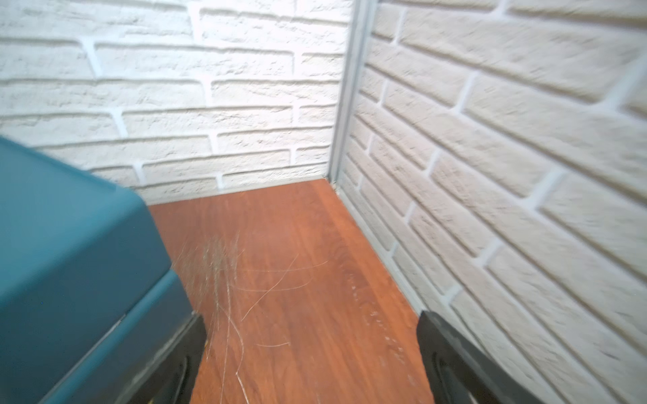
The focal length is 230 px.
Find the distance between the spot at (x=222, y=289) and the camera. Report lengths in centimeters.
About 32.8 cm.
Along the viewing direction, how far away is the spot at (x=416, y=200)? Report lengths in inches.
About 13.4 in.
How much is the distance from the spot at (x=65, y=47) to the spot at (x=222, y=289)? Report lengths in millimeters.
About 367 mm.
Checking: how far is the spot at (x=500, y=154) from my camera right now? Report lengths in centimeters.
About 22.9 cm.
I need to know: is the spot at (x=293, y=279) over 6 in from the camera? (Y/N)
Y.
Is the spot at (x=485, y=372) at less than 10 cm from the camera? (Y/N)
Y.
